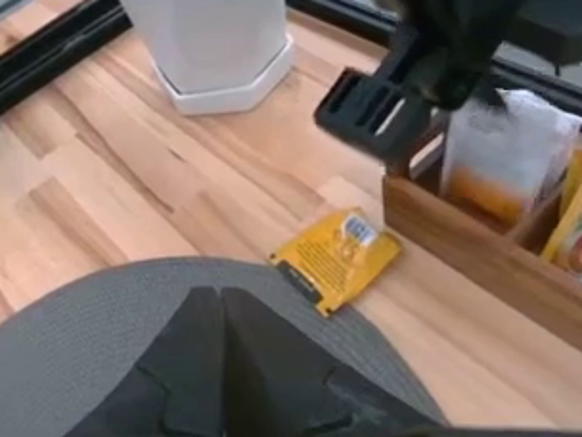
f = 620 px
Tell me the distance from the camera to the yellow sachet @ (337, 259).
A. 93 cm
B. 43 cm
B
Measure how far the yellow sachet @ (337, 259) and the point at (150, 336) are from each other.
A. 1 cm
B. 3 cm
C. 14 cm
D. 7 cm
C
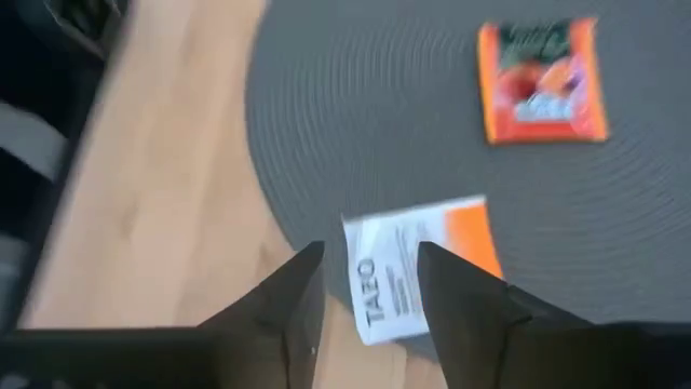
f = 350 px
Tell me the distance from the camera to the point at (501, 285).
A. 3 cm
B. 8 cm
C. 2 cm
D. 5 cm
B
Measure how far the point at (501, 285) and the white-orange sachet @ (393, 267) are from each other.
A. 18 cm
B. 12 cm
B
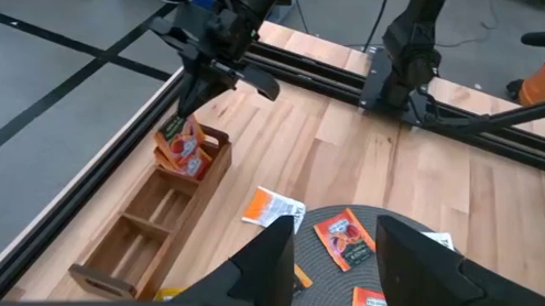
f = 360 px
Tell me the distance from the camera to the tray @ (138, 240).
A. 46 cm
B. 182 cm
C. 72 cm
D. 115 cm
A
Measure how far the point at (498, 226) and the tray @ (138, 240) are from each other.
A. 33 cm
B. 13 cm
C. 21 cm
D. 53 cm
D
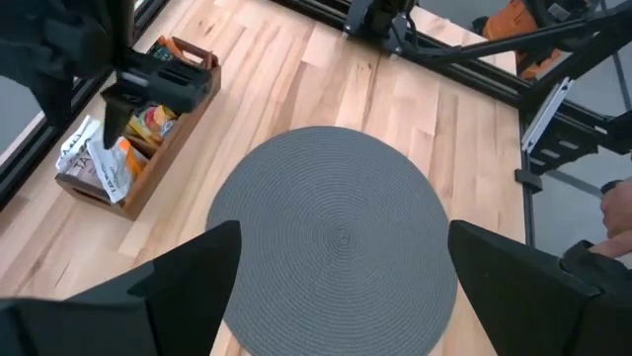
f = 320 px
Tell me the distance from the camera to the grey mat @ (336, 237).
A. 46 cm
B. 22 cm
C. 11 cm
A
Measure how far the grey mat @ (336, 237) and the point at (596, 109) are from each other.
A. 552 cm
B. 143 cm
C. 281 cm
C
